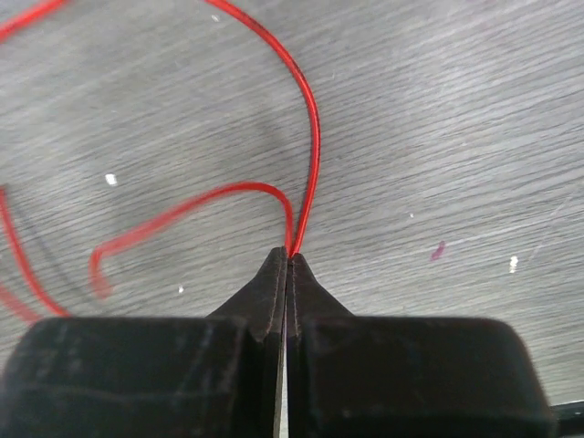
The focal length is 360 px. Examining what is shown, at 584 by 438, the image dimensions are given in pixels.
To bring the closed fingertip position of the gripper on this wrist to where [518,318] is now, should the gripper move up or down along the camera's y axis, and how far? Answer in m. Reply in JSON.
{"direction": "down", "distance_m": 0.031}

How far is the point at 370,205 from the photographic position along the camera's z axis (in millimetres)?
155

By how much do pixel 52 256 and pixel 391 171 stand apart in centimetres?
16.8

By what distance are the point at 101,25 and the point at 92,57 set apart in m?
0.013

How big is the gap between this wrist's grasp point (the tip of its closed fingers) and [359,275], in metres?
0.040

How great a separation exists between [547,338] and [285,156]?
0.159m

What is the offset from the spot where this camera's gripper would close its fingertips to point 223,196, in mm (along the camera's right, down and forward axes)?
(-28, -28, 9)

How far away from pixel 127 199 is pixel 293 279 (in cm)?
9.5

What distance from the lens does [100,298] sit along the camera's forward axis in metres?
0.184

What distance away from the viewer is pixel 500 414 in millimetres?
30

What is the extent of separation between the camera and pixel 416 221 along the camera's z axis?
15.7 centimetres

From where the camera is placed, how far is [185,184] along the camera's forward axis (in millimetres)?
157

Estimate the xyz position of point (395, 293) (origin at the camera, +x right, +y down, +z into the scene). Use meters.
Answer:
(0.049, 0.036, 0.171)

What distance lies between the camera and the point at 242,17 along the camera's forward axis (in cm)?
13.0

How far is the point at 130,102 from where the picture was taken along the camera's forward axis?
145 mm

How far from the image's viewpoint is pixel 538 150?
14.2cm

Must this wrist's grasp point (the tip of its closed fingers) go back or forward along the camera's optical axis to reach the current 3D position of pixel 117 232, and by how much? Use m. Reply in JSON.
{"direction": "forward", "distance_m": 0.019}

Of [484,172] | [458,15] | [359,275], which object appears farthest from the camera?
[359,275]

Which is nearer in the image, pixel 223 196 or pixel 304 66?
pixel 304 66

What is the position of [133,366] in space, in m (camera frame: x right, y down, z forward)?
(-0.014, 0.013, 0.032)

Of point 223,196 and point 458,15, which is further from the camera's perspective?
point 223,196

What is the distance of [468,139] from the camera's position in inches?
5.58

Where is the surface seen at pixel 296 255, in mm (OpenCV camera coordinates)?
(1, 15, 140)

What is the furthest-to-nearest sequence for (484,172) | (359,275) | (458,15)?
1. (359,275)
2. (484,172)
3. (458,15)

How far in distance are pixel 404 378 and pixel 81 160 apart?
166 millimetres

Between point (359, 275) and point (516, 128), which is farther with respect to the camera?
point (359, 275)

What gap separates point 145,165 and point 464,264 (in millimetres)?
149
